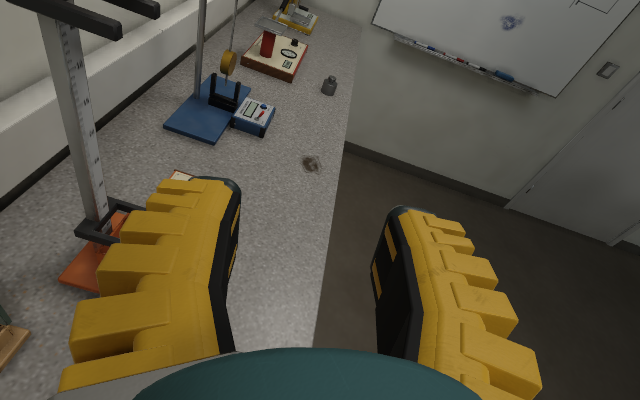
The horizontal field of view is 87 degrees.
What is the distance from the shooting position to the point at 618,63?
2.06 meters

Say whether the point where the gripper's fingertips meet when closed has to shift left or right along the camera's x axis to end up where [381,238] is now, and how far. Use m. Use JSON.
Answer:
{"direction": "right", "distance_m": 0.026}

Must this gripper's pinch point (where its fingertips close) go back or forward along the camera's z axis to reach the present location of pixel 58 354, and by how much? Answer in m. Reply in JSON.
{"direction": "forward", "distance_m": 0.375}

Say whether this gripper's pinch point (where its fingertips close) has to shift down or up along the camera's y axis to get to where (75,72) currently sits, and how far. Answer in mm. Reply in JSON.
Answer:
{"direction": "up", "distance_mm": 158}

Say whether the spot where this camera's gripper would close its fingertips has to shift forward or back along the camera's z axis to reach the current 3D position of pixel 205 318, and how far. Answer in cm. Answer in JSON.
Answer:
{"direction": "back", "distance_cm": 5.1}

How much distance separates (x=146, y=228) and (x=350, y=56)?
176.9 centimetres

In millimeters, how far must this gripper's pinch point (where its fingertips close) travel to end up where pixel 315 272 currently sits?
629

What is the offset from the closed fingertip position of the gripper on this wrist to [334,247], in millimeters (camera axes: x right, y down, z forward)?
(89, 266, 1890)

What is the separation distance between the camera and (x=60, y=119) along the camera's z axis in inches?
24.62

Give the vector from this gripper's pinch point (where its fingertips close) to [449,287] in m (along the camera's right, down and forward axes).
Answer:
(0.036, 0.006, -0.031)

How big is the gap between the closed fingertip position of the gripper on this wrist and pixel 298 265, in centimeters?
62.6

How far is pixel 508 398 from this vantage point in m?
0.06

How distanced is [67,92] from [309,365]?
0.47 metres

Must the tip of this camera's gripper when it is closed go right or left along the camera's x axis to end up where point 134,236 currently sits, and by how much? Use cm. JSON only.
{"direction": "left", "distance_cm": 4.2}

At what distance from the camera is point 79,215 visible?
2.138ft

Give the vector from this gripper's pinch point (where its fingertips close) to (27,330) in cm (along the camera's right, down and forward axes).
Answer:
(-41.5, 17.1, 36.8)

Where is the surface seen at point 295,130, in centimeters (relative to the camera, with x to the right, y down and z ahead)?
(-7.8, -22.2, 108.2)

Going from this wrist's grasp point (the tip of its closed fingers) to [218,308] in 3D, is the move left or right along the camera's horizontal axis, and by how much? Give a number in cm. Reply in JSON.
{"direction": "left", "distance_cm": 1.8}

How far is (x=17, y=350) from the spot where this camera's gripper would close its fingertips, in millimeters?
583

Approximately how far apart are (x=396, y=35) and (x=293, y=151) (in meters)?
1.50
